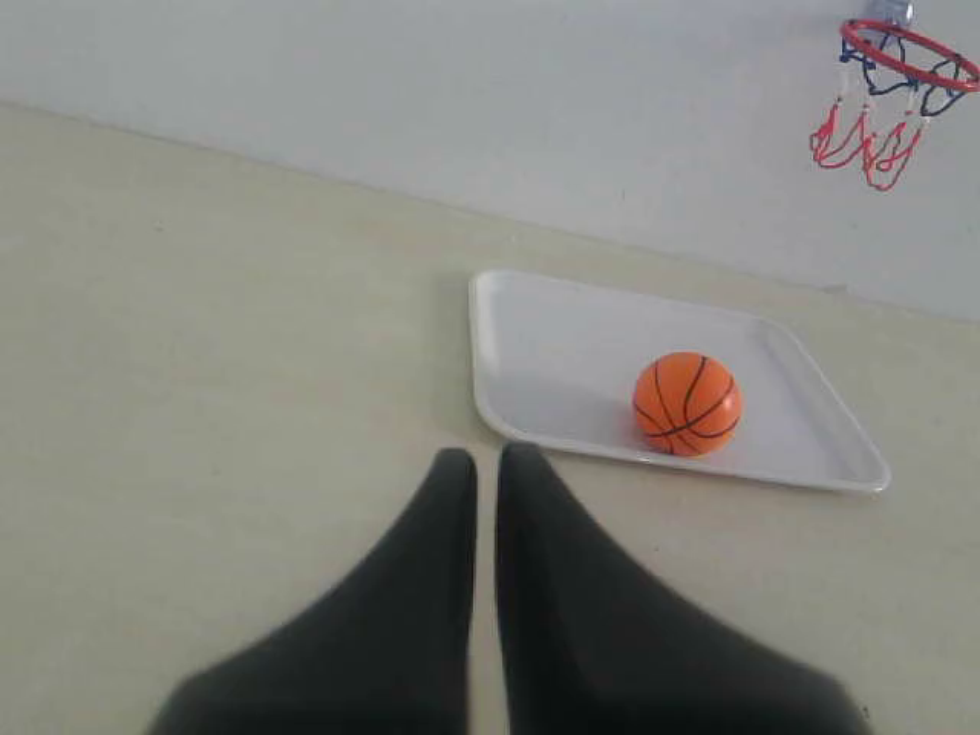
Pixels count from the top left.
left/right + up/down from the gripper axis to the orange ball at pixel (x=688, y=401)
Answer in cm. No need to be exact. 11 cm right; 11 cm down
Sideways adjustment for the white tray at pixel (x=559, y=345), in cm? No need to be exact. 5 cm right
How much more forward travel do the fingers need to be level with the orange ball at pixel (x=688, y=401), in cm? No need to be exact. Around 27 cm
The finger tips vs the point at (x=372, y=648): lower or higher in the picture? Higher
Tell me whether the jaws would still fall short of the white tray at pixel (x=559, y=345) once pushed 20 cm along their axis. Yes
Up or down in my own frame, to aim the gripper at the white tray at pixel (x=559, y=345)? Down
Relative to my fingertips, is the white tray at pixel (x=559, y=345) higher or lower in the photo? Higher
